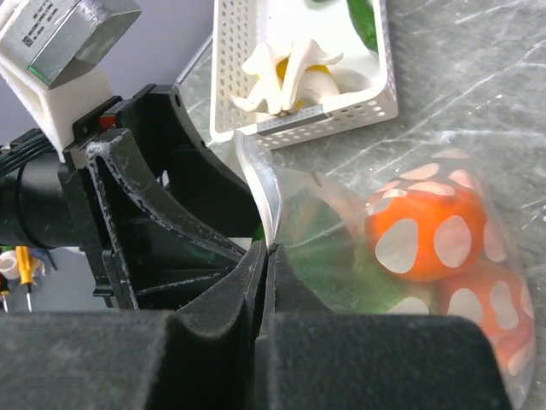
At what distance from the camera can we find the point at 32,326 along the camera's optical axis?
0.033 m

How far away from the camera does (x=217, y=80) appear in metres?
0.456

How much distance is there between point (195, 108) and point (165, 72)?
0.425 feet

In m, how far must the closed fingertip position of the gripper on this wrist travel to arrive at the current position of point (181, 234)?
0.047

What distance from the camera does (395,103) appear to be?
382 millimetres

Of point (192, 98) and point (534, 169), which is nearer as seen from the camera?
point (534, 169)

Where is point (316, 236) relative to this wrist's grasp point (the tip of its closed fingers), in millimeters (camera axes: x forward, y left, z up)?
(25, -22, 3)

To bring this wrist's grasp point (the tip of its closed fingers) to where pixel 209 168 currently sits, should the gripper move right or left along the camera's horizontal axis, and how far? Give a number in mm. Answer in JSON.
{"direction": "left", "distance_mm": 38}

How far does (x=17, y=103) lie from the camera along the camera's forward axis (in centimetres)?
56.4

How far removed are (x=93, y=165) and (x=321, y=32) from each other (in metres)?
0.422

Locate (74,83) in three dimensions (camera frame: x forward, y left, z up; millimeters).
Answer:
(161, 86, 53)

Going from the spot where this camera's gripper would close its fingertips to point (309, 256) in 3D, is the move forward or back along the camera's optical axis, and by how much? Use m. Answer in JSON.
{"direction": "forward", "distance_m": 0.019}

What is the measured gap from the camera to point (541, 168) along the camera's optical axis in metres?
0.325

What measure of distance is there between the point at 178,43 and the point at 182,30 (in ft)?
0.073

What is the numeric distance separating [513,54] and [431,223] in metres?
0.248

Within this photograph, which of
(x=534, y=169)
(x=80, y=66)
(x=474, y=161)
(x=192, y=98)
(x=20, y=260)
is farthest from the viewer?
(x=20, y=260)

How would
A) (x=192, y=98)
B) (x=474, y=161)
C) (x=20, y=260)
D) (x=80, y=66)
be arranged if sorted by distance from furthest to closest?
(x=20, y=260) → (x=192, y=98) → (x=474, y=161) → (x=80, y=66)

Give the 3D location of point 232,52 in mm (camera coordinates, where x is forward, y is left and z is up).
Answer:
(493, 54, 203)

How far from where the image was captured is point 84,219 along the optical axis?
0.170 metres

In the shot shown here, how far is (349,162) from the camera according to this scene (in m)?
0.427

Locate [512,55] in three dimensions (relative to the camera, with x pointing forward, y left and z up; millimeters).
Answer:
(358, -238, 149)

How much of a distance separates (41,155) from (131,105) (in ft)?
0.177

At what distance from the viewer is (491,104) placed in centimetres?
35.8

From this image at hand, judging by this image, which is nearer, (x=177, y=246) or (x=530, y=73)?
(x=177, y=246)

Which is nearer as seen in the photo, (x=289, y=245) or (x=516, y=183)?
(x=289, y=245)

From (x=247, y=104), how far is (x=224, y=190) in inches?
7.96

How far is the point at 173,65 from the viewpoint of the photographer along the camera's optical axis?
65.7 cm
